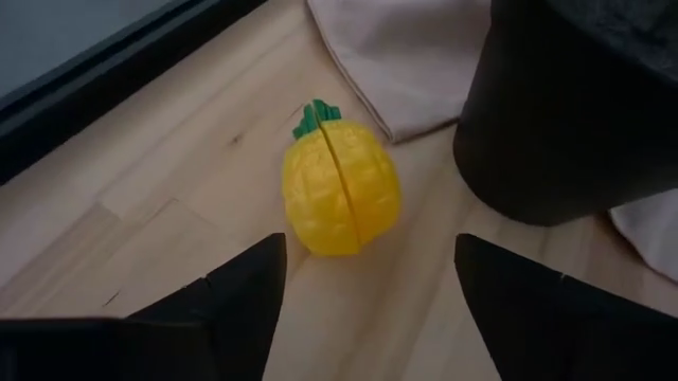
> If the end effector should aim straight at the yellow plastic pineapple at column 341, row 189, what in-plane move is needed? (in meters) Positive means right and up.
[-0.010, 0.015]
> how far ahead along the gripper direction is the yellow plastic pineapple at column 341, row 189
(in meters)
0.018
